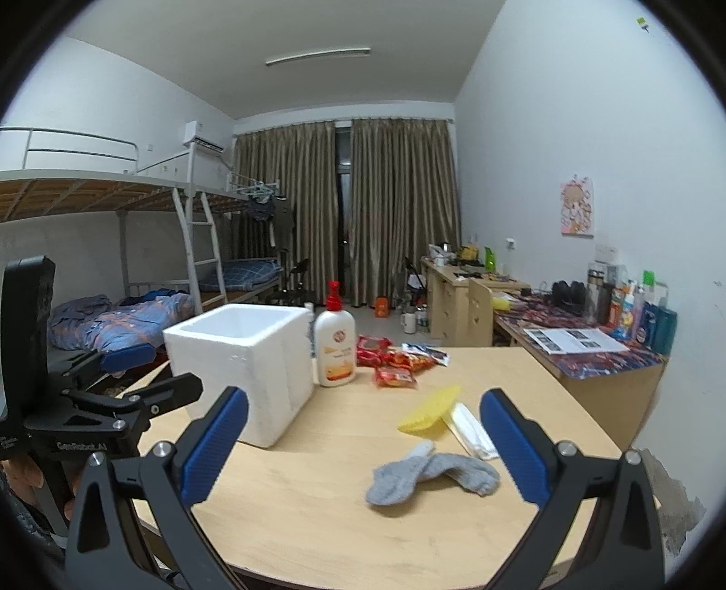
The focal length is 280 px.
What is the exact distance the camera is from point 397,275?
3660 millimetres

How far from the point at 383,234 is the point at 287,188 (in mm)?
1529

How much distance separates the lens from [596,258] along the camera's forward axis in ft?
3.10

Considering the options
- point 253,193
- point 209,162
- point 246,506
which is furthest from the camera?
point 209,162

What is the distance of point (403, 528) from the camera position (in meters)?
0.22

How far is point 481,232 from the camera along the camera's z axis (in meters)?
2.70

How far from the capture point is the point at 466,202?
314.7 cm

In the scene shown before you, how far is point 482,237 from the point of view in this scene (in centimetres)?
266.5

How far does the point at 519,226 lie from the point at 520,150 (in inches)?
23.41

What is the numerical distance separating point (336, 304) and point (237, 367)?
0.22 m

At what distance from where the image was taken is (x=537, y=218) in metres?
1.49

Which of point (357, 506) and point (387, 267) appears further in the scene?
point (387, 267)

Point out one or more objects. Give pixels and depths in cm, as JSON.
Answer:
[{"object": "grey sock", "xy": [398, 482], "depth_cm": 25.6}, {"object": "bench", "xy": [317, 499], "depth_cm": 26.0}]

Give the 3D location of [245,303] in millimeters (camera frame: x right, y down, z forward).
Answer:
(-1402, -67, 3090)

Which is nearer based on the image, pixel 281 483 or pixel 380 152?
pixel 281 483

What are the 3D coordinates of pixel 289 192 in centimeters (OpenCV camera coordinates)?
(-105.9, -166.2, 361.9)

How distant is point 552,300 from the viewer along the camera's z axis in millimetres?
1104

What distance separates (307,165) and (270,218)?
1047mm
